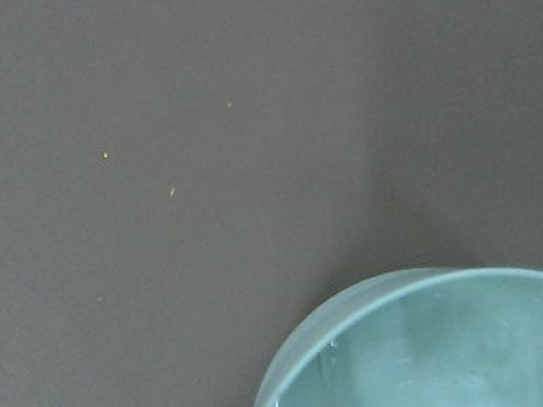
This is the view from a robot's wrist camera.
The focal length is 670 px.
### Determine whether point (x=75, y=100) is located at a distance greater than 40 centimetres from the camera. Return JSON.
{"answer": false}

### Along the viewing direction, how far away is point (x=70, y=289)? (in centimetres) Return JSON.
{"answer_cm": 20.8}

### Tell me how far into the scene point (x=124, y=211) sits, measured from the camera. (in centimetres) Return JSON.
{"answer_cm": 20.5}

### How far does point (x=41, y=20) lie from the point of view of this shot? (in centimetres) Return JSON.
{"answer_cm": 19.5}

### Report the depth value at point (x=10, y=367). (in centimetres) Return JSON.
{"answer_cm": 21.2}

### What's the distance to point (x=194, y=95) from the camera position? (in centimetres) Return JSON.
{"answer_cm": 20.0}

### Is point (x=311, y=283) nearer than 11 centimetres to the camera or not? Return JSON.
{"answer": false}

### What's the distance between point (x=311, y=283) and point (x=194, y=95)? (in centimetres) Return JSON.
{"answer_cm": 6.8}

